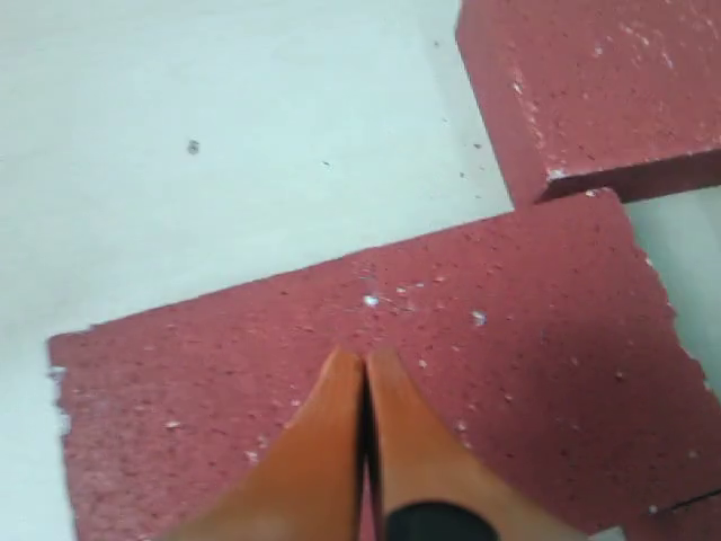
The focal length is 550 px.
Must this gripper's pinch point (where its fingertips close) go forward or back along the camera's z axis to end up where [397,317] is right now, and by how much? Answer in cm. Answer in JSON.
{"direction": "forward", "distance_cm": 9.4}

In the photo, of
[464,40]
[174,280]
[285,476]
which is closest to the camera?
[285,476]

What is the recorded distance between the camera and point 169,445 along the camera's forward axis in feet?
0.64

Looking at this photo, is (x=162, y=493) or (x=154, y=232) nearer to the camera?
(x=162, y=493)

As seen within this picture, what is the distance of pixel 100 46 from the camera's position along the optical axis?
0.31 m

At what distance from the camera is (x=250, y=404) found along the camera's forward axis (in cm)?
20.1

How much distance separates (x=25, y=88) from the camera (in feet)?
0.97

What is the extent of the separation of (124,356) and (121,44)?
0.19 meters

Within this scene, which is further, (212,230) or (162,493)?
(212,230)

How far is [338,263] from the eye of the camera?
22.0 cm

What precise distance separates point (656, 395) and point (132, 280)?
0.751 feet

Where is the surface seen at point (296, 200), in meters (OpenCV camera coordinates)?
(-0.032, -0.023, 0.282)

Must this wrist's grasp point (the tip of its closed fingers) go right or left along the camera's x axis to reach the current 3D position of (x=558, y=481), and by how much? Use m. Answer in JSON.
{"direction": "right", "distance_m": 0.069}

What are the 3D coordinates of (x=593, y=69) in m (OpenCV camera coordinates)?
(0.107, -0.080, 0.256)

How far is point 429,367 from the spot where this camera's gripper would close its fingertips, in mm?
93

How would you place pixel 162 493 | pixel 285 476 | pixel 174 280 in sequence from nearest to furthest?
pixel 285 476, pixel 162 493, pixel 174 280

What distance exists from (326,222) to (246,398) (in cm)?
10.5

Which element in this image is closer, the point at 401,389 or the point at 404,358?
the point at 401,389

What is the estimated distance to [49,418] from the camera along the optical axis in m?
0.24

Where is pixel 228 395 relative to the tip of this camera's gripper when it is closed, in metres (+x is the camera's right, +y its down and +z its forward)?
(-0.049, 0.022, 0.082)

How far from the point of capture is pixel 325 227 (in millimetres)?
277

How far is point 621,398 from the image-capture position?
0.21 metres

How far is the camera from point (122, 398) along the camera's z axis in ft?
0.66

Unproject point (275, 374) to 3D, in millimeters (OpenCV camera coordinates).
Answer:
(-31, 48, 204)

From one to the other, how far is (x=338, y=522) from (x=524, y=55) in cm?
24.2

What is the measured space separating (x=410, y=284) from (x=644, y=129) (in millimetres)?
128

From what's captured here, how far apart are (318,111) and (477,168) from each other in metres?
0.09
